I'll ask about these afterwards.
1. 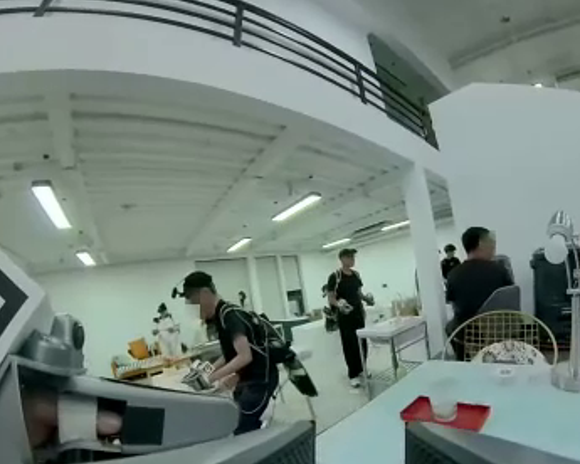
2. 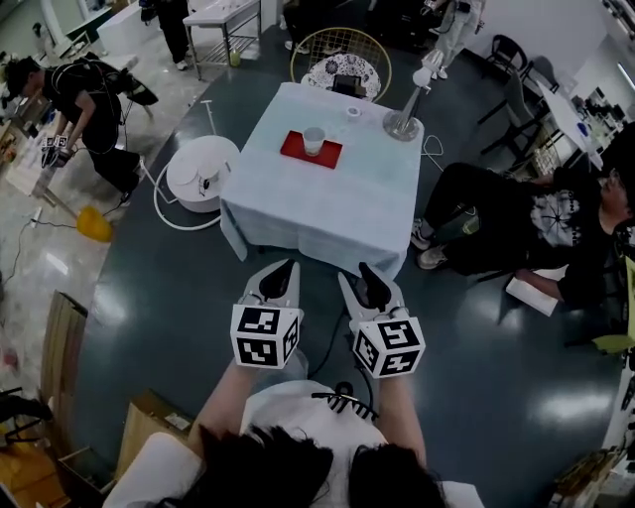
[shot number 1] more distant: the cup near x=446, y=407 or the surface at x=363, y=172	surface at x=363, y=172
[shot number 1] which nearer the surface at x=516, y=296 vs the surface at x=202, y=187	surface at x=516, y=296
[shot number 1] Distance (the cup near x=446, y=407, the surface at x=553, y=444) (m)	0.24
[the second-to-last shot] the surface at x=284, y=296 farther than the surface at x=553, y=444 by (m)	6.16
